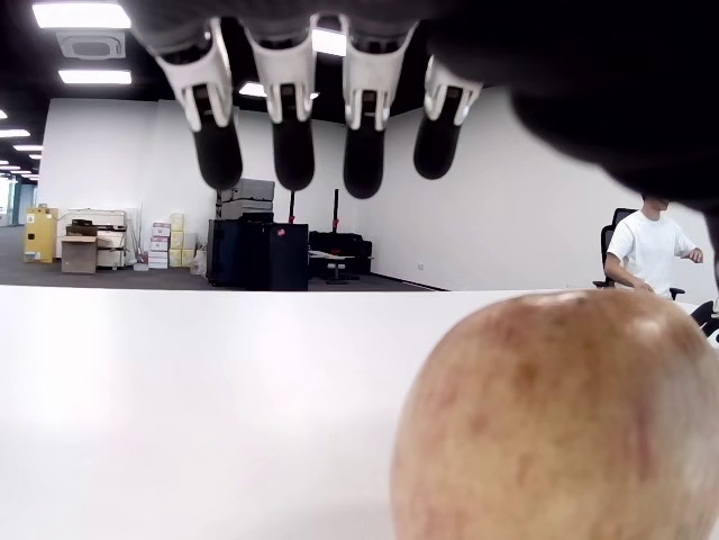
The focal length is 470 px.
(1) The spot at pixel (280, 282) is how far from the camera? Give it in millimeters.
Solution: about 2975 mm
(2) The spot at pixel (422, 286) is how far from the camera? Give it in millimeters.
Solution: about 3450 mm
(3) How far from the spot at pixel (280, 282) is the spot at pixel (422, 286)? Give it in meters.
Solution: about 1.080 m
